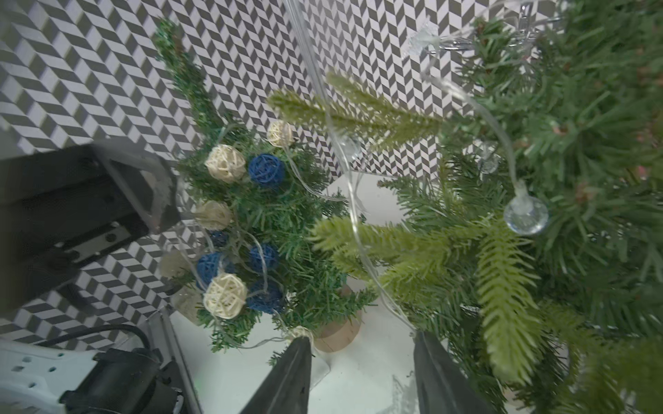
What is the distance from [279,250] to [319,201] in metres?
0.065

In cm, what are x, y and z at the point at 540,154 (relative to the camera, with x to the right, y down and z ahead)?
(6.9, -1.8, 7.9)

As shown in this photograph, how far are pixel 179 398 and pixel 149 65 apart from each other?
0.626 meters

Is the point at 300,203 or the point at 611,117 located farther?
the point at 300,203

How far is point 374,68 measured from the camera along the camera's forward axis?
2.078 feet

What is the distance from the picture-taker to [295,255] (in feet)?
0.782

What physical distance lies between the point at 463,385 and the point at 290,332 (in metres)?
0.209

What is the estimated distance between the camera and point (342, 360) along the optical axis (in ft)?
1.225

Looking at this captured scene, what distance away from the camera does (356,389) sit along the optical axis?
13.32 inches

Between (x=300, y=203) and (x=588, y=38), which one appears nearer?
(x=588, y=38)

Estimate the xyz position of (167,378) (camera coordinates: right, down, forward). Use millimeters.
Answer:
(-313, 286, 424)

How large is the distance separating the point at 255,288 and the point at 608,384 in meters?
0.240

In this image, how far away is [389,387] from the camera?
0.329 meters

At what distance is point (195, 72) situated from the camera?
19.7 cm

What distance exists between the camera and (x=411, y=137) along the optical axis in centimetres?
13.6

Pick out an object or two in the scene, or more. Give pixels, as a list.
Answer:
- wire (354, 212)

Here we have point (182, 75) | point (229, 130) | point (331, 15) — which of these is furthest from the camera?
point (331, 15)

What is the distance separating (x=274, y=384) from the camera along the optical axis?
6.5 cm
